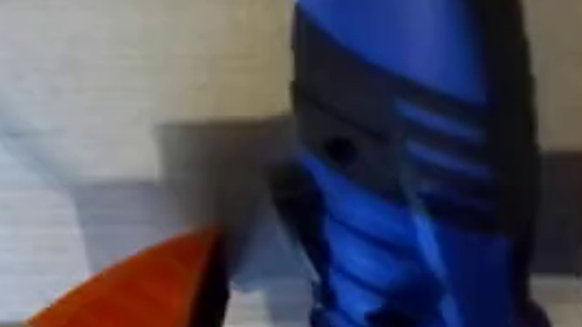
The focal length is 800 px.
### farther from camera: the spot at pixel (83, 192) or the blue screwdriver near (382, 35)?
the spot at pixel (83, 192)

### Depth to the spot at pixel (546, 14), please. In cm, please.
roughly 17.0 cm

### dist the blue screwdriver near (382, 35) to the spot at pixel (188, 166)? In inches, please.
roughly 2.9 in

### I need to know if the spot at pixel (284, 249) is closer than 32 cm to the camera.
yep

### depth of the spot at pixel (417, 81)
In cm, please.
roughly 14.0 cm

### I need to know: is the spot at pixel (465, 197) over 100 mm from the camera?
yep

